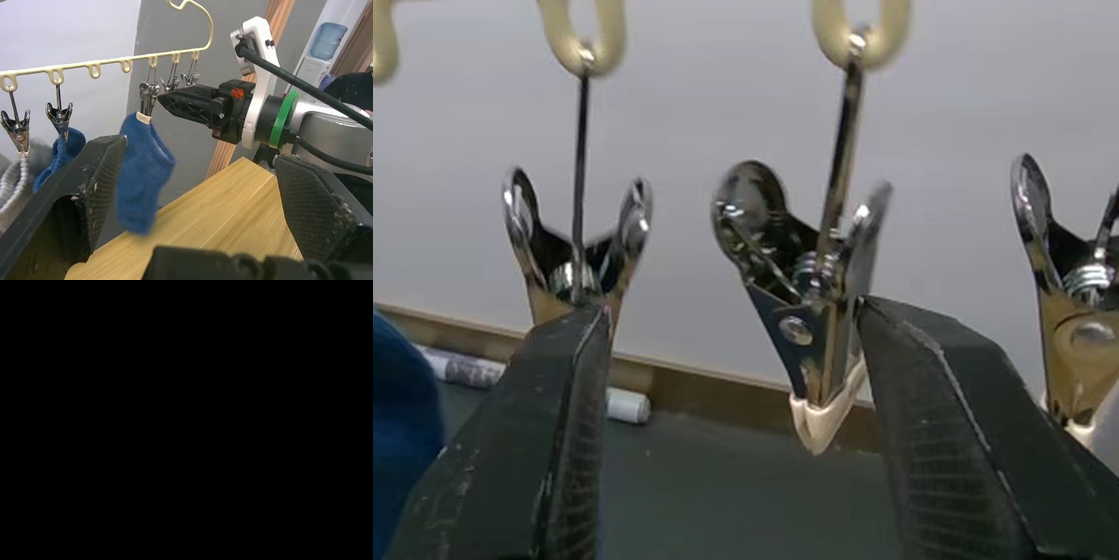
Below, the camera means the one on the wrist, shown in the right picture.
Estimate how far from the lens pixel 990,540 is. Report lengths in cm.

About 6.9 centimeters

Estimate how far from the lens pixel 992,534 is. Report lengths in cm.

About 6.8 centimeters

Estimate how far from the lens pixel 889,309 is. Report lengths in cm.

About 10.3 centimeters

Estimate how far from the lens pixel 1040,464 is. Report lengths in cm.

About 6.9 centimeters

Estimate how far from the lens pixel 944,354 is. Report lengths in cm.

About 8.1 centimeters

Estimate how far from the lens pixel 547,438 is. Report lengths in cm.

About 6.8 centimeters

